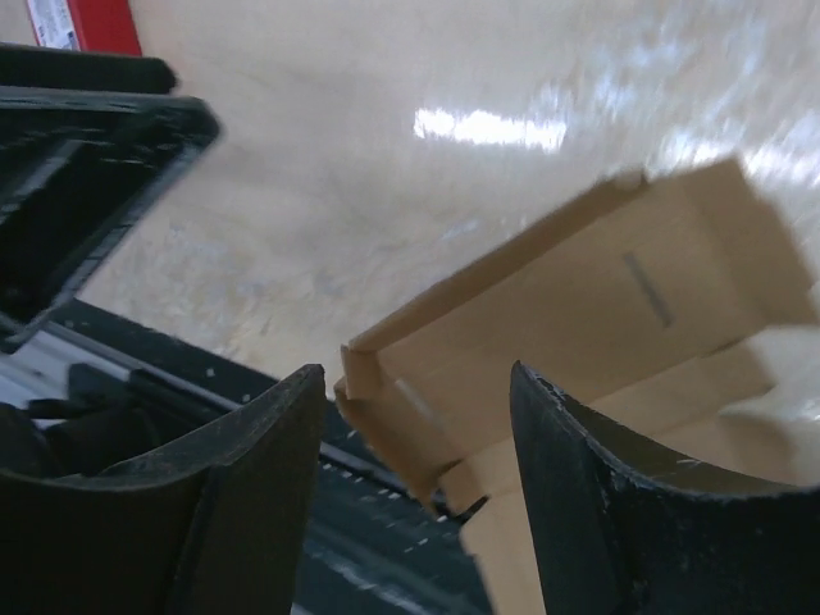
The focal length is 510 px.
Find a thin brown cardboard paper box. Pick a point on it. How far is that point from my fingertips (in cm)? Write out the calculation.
Where the fingertips would meet: at (415, 376), depth ≈ 14.9 cm
Thin brown cardboard paper box: at (633, 294), depth ≈ 22.9 cm
Ahead = object depth − fingertip depth = 22.9 − 14.9 = 8.0 cm
Right of the fingertips ≈ 9.9 cm
Down from the fingertips ≈ -2.8 cm
Distance = √(ahead² + right² + down²) = √(8.0² + 9.9² + (-2.8)²) = 13.0 cm
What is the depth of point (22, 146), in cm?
12.5
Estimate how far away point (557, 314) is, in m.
0.24
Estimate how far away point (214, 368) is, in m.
0.36
